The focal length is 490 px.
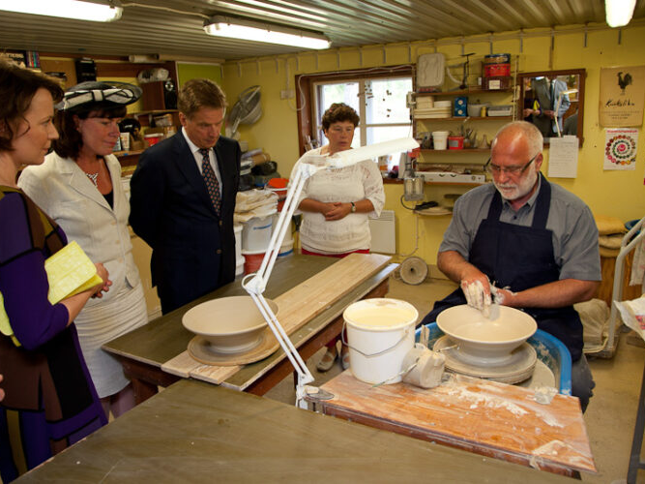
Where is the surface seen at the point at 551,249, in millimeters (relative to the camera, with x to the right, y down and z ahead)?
(945, 30, 2061)

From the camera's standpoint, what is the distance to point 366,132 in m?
5.85

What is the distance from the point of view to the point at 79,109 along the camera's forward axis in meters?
1.89

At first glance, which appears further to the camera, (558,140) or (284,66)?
(284,66)

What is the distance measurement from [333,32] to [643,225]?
2898 mm

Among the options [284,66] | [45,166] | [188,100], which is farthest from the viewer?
[284,66]

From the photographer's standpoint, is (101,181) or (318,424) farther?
(101,181)

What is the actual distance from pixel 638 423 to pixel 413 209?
10.9 ft

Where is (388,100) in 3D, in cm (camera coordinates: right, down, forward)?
(75, -162, 567)

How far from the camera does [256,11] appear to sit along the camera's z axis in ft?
10.6

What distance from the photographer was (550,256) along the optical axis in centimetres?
207

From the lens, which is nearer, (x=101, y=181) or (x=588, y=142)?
(x=101, y=181)

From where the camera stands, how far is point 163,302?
2.59 meters

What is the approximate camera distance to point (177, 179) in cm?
239

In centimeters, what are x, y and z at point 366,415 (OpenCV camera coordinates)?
(12, 49, 139)

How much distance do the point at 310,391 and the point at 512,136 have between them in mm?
1366

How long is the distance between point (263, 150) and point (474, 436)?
5.52m

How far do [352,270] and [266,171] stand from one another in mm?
3614

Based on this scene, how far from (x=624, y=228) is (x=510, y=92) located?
1.62 metres

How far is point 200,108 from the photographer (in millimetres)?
2308

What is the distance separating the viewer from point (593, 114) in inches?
178

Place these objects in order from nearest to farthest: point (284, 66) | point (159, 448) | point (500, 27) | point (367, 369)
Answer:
1. point (159, 448)
2. point (367, 369)
3. point (500, 27)
4. point (284, 66)

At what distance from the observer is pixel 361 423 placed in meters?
1.43
